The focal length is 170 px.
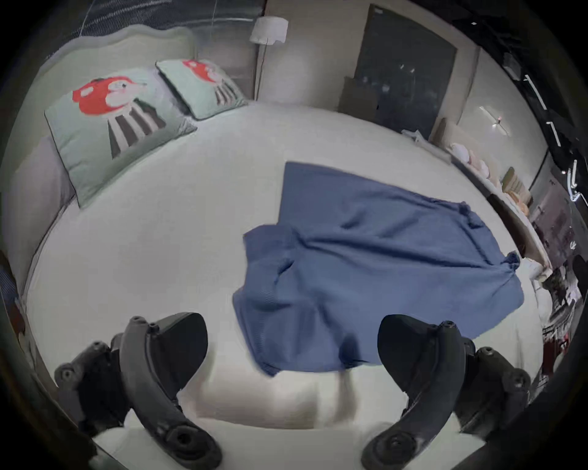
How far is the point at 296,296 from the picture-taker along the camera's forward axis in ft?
0.497

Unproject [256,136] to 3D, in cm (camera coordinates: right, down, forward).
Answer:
(-10.4, -26.9, 41.8)

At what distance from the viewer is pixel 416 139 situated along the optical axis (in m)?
0.753

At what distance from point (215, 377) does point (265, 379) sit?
0.133 feet

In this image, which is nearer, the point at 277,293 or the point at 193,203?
the point at 277,293

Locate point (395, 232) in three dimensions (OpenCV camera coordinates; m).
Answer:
(0.146, -0.003, 0.227)

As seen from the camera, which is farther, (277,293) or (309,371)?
(277,293)

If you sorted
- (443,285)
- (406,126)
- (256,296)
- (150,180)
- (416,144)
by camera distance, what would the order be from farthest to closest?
(406,126)
(416,144)
(150,180)
(443,285)
(256,296)

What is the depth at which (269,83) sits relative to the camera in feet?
5.980

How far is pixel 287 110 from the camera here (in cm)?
73.9

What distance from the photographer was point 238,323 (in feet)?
0.436

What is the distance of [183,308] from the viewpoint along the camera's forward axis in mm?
131

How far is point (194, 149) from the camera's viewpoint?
1.115 feet

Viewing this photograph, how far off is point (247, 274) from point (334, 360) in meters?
0.112

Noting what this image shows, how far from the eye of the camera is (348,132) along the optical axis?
58.3 centimetres

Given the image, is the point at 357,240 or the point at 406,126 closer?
the point at 357,240

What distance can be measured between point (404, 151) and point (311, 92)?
2095 millimetres

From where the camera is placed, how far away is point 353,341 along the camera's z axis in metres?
0.127

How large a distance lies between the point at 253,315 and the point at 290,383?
0.067 metres

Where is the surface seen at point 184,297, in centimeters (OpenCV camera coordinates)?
(-10.4, 6.0, 13.8)

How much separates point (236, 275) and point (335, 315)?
10.1 centimetres

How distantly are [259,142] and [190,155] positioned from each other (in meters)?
0.169

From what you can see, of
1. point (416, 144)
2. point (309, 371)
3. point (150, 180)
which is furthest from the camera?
point (416, 144)
